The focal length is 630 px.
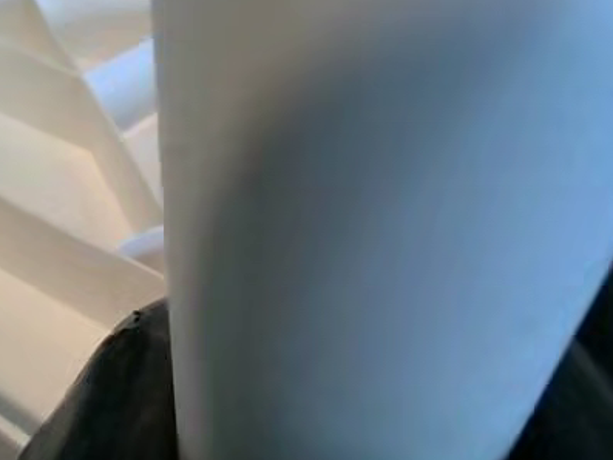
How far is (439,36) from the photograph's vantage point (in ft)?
0.142

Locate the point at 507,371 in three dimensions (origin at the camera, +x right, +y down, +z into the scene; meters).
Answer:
(0.017, 0.012, 0.053)

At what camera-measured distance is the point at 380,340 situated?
50 mm

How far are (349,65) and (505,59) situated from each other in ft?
0.036

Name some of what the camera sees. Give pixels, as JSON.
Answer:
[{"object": "leg", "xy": [385, 199]}]

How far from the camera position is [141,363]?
6.4 cm

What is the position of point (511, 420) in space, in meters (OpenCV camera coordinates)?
(0.019, 0.017, 0.057)

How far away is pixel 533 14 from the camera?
0.142 ft

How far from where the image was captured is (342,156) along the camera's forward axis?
0.047 meters

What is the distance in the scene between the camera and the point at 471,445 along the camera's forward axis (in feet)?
0.181

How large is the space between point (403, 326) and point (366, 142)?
0.59 inches

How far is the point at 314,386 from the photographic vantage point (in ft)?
0.164

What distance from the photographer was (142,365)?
6.4 centimetres

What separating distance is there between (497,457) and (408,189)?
0.029 metres
